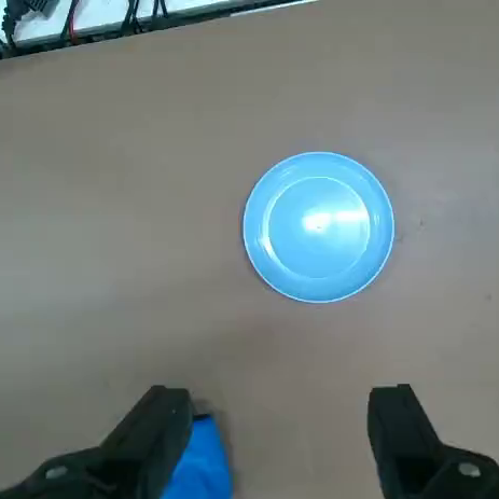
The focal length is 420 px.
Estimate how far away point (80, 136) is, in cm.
56.7
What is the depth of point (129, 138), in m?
0.566
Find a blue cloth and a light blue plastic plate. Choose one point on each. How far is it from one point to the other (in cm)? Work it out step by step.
Blue cloth: at (199, 487), depth ~ 55.4 cm
Light blue plastic plate: at (319, 221), depth ~ 56.4 cm
Gap across the image ~ 39.1 cm
Depth gap = 56.4 - 55.4 = 1.0 cm
Total distance = sqrt(gap across the image**2 + depth gap**2) = sqrt(39.1**2 + 1.0**2) = 39.1 cm
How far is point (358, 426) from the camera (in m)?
0.585
